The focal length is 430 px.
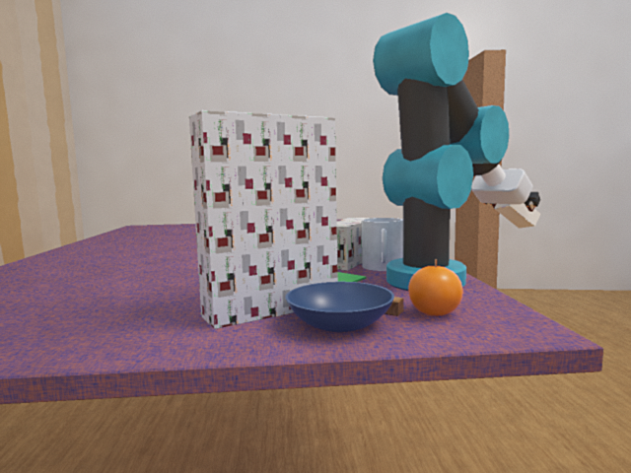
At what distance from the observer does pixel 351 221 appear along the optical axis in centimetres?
95.0

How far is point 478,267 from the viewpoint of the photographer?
8.096 feet

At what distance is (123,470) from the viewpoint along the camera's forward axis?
1.28 m

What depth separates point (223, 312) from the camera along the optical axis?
0.56 meters

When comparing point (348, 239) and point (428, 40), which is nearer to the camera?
point (428, 40)

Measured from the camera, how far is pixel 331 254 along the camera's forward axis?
635 mm

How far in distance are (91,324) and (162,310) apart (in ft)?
0.31

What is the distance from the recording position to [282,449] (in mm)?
1362

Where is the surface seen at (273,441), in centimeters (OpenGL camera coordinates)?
(-13.7, -67.2, -140.4)

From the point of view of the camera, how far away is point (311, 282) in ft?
2.04

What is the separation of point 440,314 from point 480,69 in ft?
7.14

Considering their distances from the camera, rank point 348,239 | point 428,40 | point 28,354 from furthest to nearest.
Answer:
1. point 348,239
2. point 428,40
3. point 28,354

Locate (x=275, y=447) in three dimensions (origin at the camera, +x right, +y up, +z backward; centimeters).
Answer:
(-12.8, -67.6, -137.3)

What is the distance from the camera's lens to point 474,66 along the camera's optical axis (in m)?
2.42

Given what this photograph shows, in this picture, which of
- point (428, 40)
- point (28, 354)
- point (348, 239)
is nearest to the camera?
point (28, 354)

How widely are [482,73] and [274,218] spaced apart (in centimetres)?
217.0

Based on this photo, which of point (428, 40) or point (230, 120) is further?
point (428, 40)

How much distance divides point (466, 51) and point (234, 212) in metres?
0.45

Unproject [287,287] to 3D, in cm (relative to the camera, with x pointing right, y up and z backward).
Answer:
(-3.9, -7.1, -60.2)

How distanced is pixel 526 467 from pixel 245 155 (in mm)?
1269

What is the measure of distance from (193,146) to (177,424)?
1.28 m

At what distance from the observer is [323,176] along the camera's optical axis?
0.61 m

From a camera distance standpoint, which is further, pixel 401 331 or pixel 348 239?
pixel 348 239
